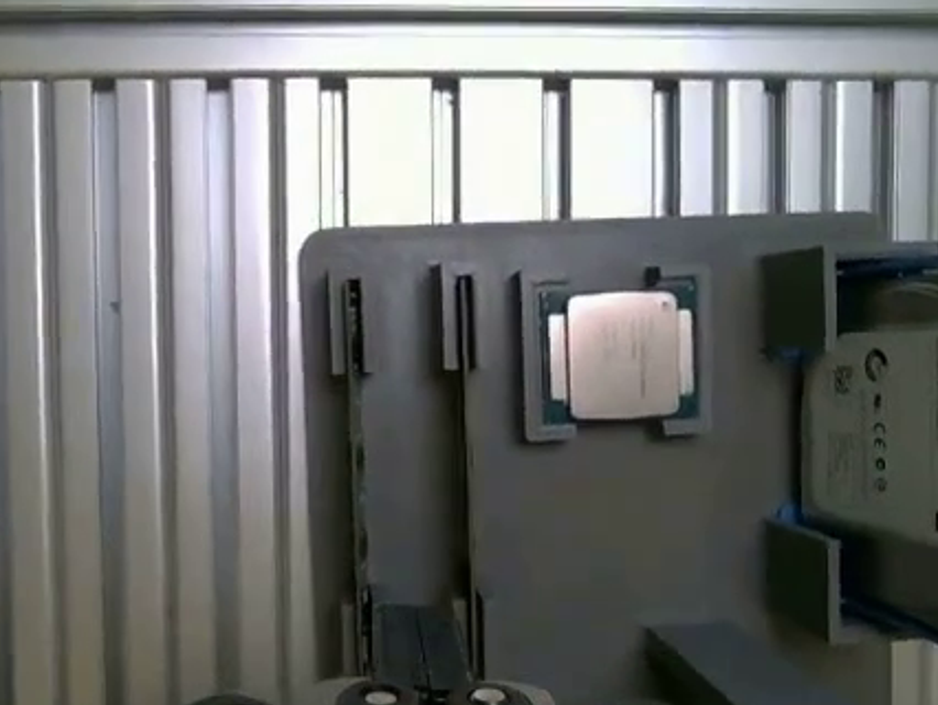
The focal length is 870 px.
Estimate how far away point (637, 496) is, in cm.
30.7
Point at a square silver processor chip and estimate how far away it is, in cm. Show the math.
Position in the image: (624, 349)
Edge pixels: (566, 355), (692, 355)
Span in pixels = 692 - 566 = 126 px
Actual span: about 4.4 cm
Distance from the camera = focal length * actual span / span in pixels = 870 * 4.4 / 126 = 30.4 cm
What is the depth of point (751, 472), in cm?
30.8
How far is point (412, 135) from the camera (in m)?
0.310
